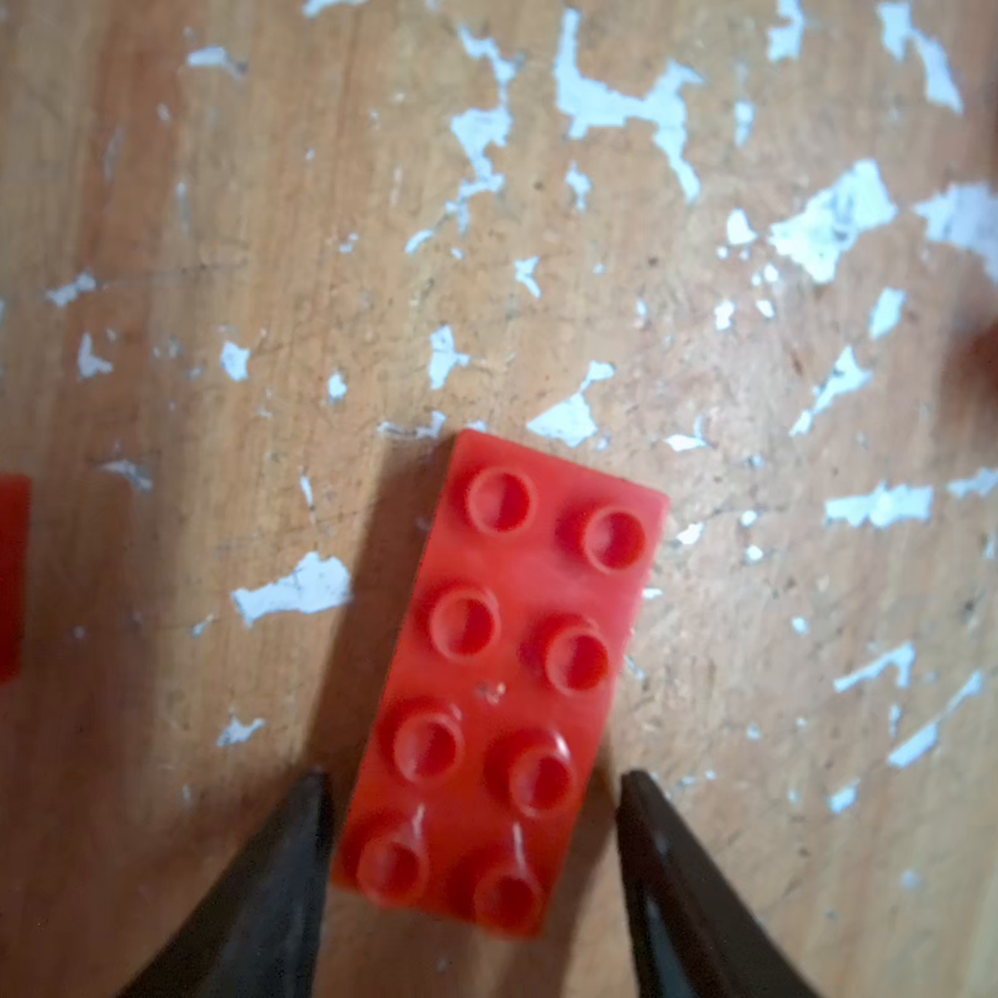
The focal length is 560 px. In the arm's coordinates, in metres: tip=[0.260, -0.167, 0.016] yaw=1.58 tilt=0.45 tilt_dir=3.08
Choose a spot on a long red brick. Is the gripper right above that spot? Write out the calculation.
Long red brick: at (502, 682)
Where the gripper would land: (471, 799)
Error right in the picture ~ 0.004 m
Error up in the picture ~ 0.023 m
Picture right, in the arm's axes = (cos(yaw), sin(yaw)) = (cos(1.58), sin(1.58)) = (-0.009, 1.000)
Picture up, in the arm's axes = (-sin(yaw), cos(yaw)) = (-1.000, -0.009)
Move = error right * picture right + error up * picture up = 0.004 * (-0.009, 1.000) + 0.023 * (-1.000, -0.009) = (-0.023, 0.004) m
Goal = tip + move = (0.260, -0.167) + (-0.023, 0.004) = (0.237, -0.163) m
Length of the move = sqrt((-0.023)**2 + 0.004**2) = 0.023 m
Lined up (within 0.02 m)? 0.023 >= 0.02, so no
